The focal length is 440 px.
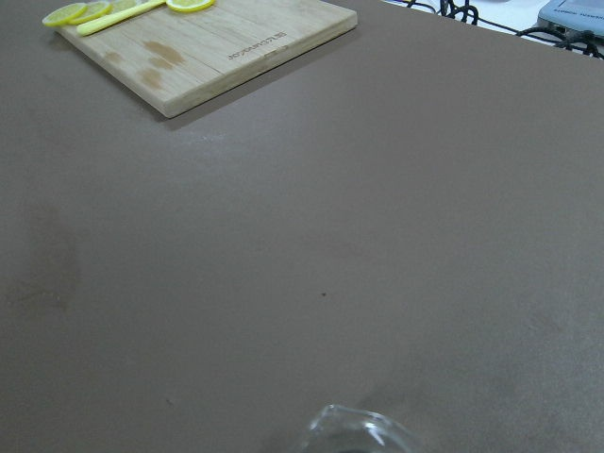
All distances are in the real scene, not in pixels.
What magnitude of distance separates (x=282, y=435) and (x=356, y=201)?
15.4 centimetres

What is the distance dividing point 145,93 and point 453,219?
0.967 ft

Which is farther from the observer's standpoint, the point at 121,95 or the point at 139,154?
the point at 121,95

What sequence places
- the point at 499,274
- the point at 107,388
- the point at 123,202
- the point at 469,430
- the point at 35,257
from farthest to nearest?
the point at 123,202, the point at 35,257, the point at 499,274, the point at 107,388, the point at 469,430

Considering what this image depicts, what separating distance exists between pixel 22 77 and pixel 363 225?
0.439 metres

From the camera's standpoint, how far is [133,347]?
23.4 cm

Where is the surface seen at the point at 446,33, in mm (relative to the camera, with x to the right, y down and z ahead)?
(148, -198, 450)

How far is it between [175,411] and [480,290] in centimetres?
16.9

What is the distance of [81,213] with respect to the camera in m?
0.314

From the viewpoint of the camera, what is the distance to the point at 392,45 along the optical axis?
1.457 feet

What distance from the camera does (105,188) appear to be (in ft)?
1.087

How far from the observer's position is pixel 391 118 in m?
0.356

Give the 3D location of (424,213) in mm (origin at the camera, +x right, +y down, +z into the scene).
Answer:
(78, -7, 280)

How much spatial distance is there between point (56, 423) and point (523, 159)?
0.323 metres

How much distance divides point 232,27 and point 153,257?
1.006ft

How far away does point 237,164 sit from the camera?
0.335m

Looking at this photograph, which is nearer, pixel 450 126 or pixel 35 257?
pixel 35 257

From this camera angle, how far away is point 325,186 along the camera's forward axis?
0.307 metres

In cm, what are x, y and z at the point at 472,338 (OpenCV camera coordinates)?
(8.5, 5.7, 21.8)

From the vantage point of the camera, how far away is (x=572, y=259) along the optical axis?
0.244 metres

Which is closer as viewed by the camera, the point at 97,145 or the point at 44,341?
the point at 44,341

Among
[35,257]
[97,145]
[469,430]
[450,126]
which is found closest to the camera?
[469,430]

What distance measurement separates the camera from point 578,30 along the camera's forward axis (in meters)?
0.593
